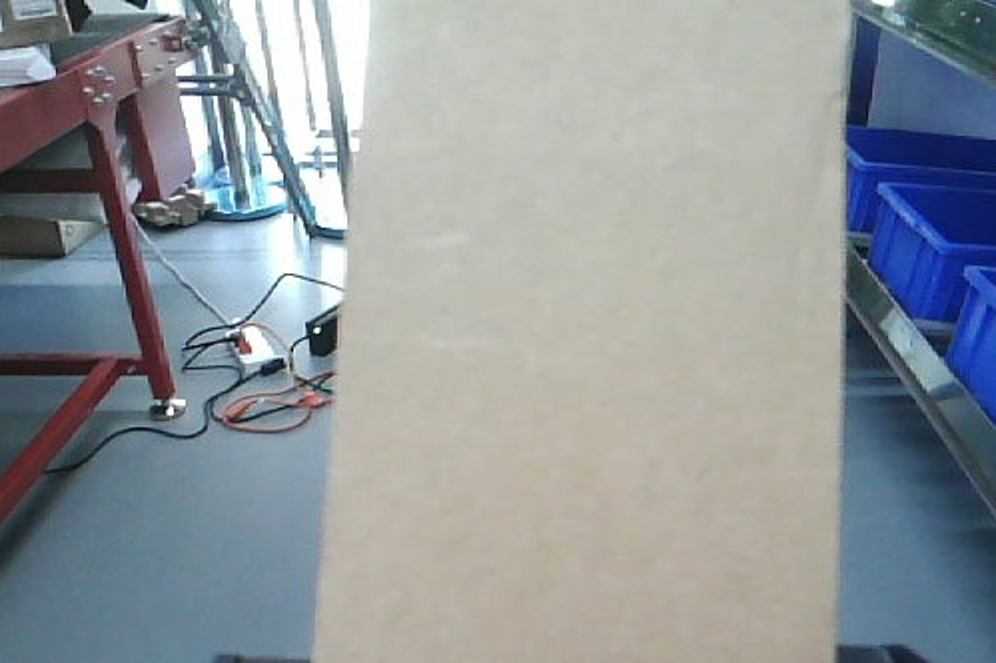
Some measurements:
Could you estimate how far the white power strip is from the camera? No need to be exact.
250 centimeters
